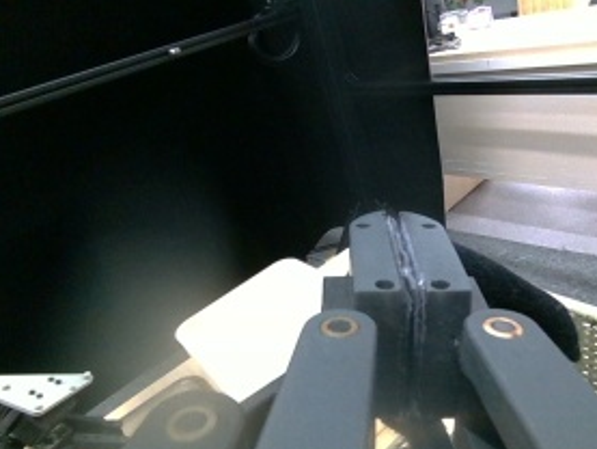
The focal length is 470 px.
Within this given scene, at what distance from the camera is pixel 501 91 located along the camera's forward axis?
1.166 meters

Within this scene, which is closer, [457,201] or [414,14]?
[414,14]

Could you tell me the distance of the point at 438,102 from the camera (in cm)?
177.6

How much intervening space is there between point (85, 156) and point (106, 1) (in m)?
0.406

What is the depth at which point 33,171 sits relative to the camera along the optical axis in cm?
122.9

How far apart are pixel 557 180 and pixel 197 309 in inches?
51.41

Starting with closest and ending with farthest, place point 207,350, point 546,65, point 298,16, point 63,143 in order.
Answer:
point 207,350
point 63,143
point 546,65
point 298,16

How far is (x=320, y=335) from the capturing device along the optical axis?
0.067 m

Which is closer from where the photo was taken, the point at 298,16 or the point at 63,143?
the point at 63,143

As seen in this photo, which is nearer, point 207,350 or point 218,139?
point 207,350

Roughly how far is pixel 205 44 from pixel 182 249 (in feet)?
2.044

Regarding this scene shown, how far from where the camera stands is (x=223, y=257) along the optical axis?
1599 millimetres

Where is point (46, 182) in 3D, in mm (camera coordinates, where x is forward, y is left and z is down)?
(1250, 628, -106)

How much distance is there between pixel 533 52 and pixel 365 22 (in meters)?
0.544

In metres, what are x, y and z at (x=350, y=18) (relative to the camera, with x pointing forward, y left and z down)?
(1.468, -0.168, -0.654)

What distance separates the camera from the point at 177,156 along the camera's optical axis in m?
1.441

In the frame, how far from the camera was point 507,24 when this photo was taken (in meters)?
1.806

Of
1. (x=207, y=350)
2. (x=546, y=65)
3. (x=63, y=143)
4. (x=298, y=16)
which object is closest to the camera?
(x=207, y=350)

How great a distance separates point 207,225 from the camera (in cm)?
154.5

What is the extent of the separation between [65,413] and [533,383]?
0.489 meters

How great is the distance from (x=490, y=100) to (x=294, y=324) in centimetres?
132.3

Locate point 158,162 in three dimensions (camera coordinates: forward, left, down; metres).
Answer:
(1.409, 0.400, -0.179)

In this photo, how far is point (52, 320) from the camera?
1.323 m
